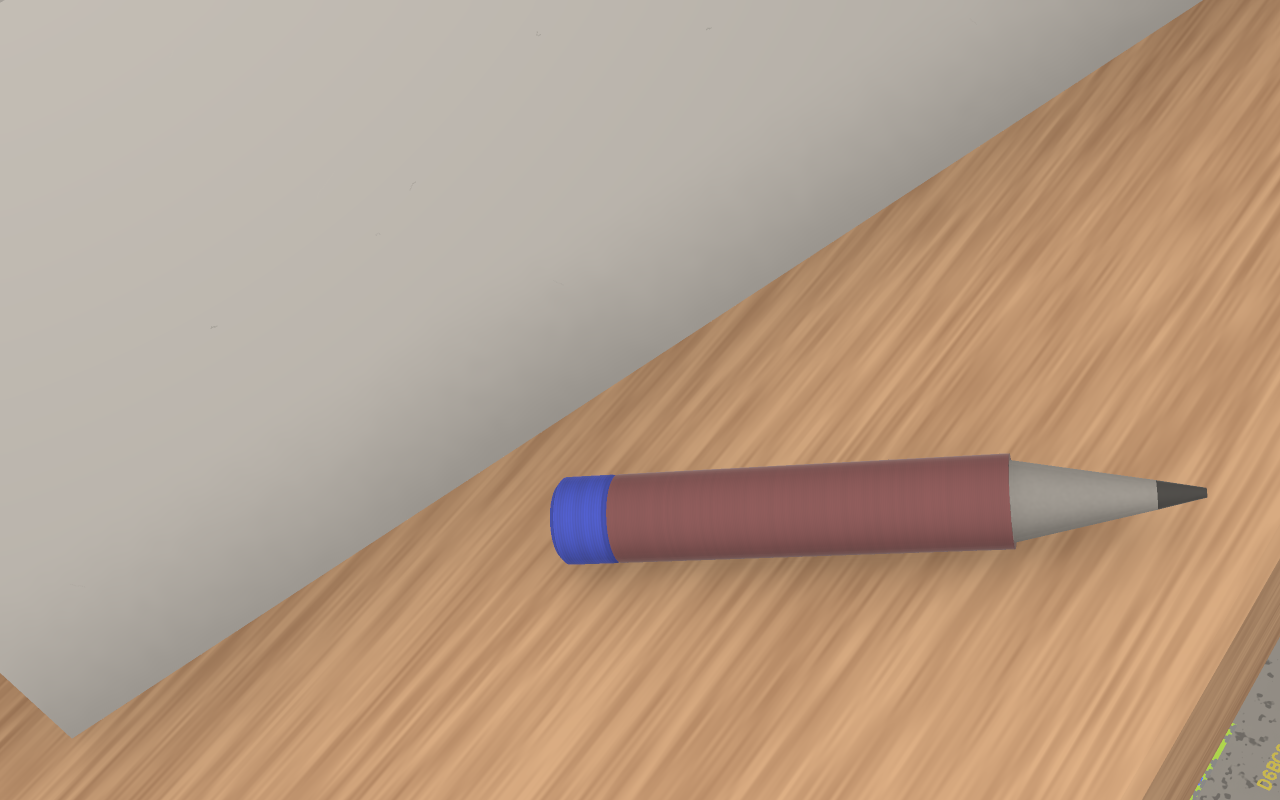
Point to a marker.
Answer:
(840, 508)

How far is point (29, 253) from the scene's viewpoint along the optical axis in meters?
0.208

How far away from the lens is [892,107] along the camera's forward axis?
0.927 ft

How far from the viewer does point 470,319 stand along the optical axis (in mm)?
256

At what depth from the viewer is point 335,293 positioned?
9.40 inches

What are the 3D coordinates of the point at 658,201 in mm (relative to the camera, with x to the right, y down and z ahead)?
(3, -36, 264)

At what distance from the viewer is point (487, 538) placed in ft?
0.871

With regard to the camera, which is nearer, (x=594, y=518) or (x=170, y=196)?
(x=170, y=196)

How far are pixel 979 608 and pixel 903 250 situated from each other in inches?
3.40

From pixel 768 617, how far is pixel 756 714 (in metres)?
0.018

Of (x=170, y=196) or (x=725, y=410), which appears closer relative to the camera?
(x=170, y=196)

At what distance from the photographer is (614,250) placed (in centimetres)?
26.5

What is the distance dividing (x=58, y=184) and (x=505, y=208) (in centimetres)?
7.3

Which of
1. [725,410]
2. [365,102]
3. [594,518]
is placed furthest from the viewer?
[725,410]

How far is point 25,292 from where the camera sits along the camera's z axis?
0.692 feet

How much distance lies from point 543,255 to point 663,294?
3.0 cm

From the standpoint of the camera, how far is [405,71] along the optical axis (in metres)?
0.224

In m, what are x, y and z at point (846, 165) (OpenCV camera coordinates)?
(0.041, -0.046, 0.285)
